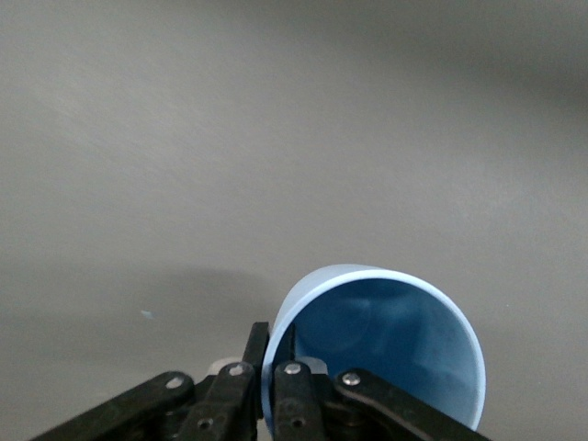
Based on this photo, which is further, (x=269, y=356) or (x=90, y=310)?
(x=90, y=310)

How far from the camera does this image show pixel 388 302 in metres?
0.223

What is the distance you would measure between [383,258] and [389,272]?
19.2cm

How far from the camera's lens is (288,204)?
1.055 ft

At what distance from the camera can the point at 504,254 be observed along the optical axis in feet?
1.134

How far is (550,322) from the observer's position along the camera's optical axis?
0.352 m

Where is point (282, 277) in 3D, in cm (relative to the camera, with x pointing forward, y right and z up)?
(32.1, -1.3, -4.8)

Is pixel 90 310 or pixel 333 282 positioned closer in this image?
pixel 333 282

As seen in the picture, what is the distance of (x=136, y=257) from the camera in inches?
12.08

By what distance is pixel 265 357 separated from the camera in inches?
5.18

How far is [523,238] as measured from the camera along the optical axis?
13.69 inches

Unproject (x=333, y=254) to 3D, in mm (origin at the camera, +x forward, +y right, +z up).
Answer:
(327, 34, -28)

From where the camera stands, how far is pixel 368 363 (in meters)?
0.221

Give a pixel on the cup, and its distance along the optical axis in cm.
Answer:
(386,341), 21.7 cm

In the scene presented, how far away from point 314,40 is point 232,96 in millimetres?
91

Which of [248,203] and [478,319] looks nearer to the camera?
[248,203]

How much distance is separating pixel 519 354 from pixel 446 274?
0.112m

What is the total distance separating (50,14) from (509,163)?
434 millimetres
